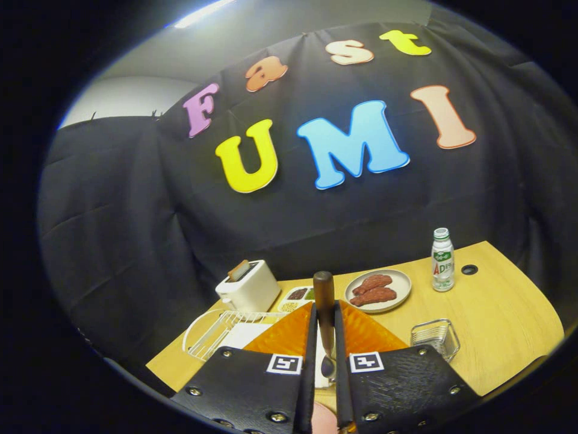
Is there a small white bottle in view? (yes/no)
yes

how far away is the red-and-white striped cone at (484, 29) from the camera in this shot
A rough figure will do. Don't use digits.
can't see any red-and-white striped cone

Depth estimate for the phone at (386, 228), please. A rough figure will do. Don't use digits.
not in view

I need the actual distance from the spot at pixel (369, 231) to the spot at pixel (376, 125), not the on-screen one. A rough figure will do. Don't use digits.
forty-seven centimetres

Give the pixel coordinates of a white toaster.
(248, 286)

